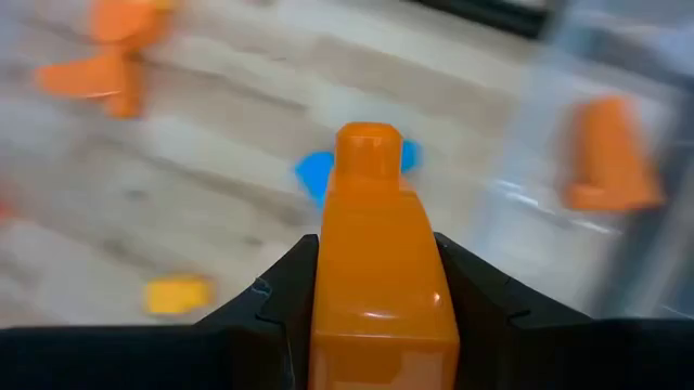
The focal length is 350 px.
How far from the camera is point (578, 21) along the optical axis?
12.03 inches

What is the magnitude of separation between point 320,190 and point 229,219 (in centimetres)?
11.4

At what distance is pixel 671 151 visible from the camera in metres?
0.311

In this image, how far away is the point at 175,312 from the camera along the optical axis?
1.264 ft

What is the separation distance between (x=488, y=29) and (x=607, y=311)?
0.284 metres

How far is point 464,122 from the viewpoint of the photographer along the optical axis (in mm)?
339

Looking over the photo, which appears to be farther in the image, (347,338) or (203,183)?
(203,183)

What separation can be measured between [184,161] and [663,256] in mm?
475

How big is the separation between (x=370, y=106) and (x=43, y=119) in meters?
0.367

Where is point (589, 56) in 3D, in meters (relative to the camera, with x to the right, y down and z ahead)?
(0.223, -0.124, 0.319)

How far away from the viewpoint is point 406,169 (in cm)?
32.3

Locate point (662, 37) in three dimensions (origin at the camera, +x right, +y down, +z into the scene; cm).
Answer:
(27.3, -13.4, 30.2)

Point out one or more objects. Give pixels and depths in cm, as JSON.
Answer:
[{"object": "orange block", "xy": [377, 260], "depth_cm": 8.5}]

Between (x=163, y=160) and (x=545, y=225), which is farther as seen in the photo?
(x=163, y=160)

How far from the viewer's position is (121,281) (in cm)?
39.3

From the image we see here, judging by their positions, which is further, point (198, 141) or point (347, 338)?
point (198, 141)

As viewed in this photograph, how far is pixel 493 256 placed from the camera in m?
0.343

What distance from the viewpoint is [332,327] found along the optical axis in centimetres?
7.0
